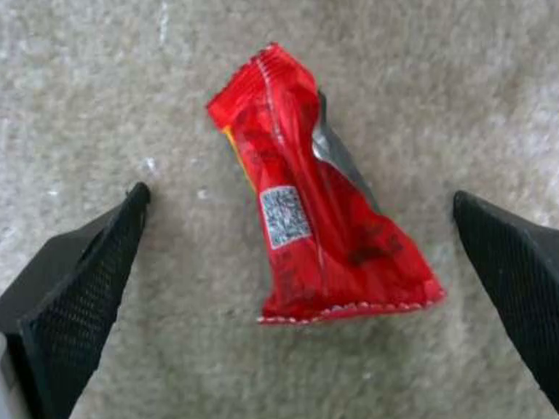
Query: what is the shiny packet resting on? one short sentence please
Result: the shiny packet is resting on a mottled grey-brown surface.
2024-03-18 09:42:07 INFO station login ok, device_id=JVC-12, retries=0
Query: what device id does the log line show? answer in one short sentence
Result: the device id is JVC-12.
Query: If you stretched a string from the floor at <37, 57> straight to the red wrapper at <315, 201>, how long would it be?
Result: 10.2 cm.
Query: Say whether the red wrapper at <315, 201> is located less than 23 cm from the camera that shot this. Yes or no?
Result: Yes.
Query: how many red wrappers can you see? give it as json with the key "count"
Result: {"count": 1}
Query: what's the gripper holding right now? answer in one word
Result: nothing
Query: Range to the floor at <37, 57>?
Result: 12.0 cm.
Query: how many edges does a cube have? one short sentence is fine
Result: a cube has 12 edges.
